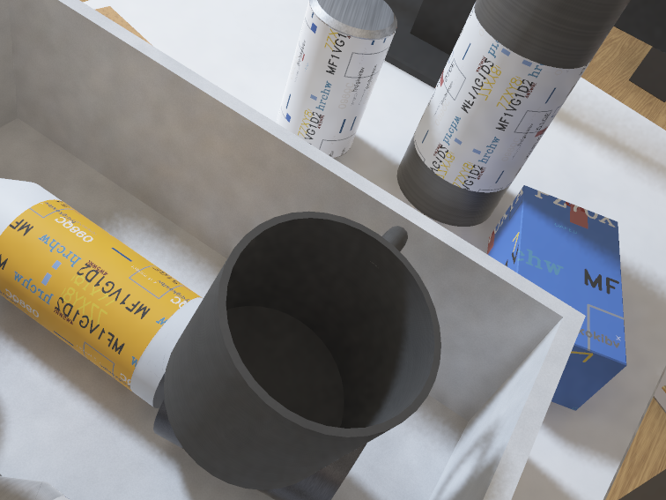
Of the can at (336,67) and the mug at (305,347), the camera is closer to the mug.
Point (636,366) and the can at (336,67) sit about 12.3 in from each other.
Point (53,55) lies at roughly 17.3 in from the camera.
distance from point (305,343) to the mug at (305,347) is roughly 0.1 in
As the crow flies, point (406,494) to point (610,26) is 12.3 in.
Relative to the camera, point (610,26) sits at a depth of 17.2 in.
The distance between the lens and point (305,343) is 13.5 in.
